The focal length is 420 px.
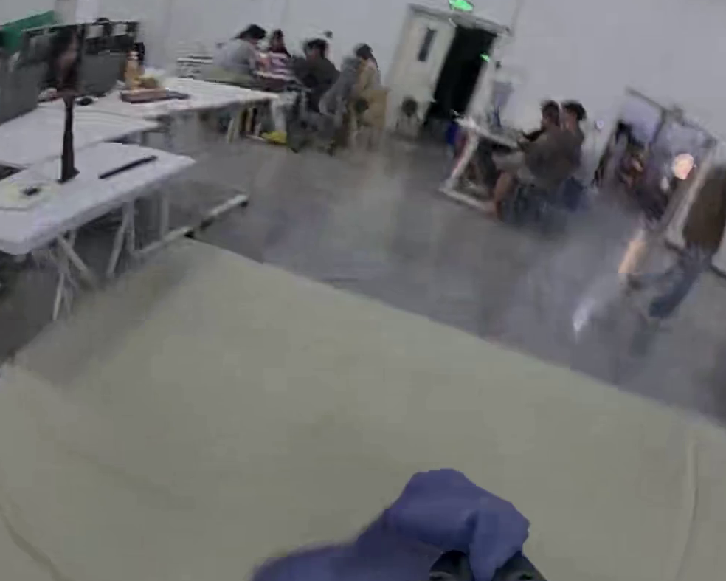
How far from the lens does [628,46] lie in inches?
191.51

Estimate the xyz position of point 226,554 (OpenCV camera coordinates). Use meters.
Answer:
(-0.220, 0.359, 0.514)

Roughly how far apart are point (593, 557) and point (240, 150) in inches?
170.60

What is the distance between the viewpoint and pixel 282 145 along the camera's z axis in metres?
4.498

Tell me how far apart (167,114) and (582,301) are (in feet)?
9.537

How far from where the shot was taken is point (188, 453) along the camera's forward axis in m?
0.651

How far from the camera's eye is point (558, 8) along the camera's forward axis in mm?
5009

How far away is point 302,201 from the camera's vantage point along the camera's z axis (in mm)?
3163

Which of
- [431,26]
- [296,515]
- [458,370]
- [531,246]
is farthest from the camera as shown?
[431,26]

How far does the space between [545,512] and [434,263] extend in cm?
218.0

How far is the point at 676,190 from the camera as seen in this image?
18.521 feet

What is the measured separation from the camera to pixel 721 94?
455.8 cm

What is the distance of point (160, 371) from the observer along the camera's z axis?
798 mm

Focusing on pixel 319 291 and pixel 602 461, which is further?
pixel 319 291

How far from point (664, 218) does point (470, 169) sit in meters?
4.326

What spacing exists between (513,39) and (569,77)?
1.008m

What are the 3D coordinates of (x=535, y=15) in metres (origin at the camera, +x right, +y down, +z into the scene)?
(2.197, -4.256, 5.166)

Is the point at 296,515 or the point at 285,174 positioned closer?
the point at 296,515

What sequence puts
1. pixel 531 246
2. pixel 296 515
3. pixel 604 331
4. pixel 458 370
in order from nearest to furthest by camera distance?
pixel 296 515, pixel 458 370, pixel 604 331, pixel 531 246

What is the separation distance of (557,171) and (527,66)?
10.275 feet

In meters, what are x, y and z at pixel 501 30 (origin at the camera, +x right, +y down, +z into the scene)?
(1.764, -4.010, 5.437)

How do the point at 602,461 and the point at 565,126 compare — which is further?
the point at 565,126

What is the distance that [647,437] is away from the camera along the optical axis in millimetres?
883
